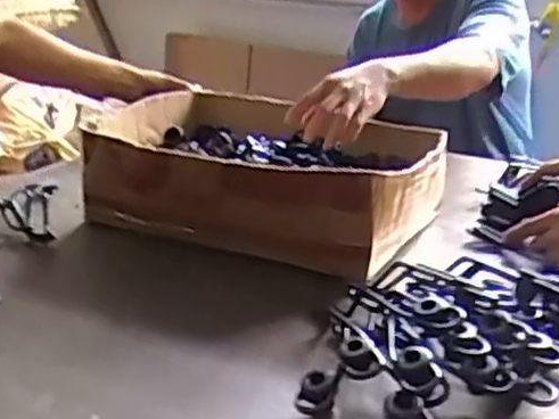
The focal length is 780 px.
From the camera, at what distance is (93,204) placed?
1035 mm

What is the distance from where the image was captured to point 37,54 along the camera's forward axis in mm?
1253

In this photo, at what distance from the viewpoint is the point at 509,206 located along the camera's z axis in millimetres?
1076

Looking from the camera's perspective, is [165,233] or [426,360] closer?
[426,360]

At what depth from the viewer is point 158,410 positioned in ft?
2.222

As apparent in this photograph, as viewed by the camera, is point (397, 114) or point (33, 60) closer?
point (397, 114)

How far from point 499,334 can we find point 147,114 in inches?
27.30

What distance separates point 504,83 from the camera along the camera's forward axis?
140.5 centimetres

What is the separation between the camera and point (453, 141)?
1.363 meters

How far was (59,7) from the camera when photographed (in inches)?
90.87

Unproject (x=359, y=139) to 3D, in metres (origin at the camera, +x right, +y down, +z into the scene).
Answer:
(0.116, -0.102, 1.126)

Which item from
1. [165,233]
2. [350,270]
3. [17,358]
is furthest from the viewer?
[165,233]

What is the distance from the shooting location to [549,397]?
2.224ft

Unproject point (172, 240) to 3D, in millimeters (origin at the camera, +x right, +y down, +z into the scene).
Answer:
(-140, 41, 1029)

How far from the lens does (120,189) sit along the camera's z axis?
0.988 m

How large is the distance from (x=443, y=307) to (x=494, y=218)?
0.377m

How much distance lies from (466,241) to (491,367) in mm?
393

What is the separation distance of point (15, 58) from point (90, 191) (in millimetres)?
379

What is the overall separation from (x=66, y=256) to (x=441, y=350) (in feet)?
1.813

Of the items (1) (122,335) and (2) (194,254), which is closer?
(1) (122,335)

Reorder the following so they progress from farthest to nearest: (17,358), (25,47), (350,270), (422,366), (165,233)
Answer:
(25,47) > (165,233) > (350,270) > (17,358) > (422,366)

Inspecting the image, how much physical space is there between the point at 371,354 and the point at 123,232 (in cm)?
51.8

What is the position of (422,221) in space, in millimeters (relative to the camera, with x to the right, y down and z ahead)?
(197, 16, 1063)
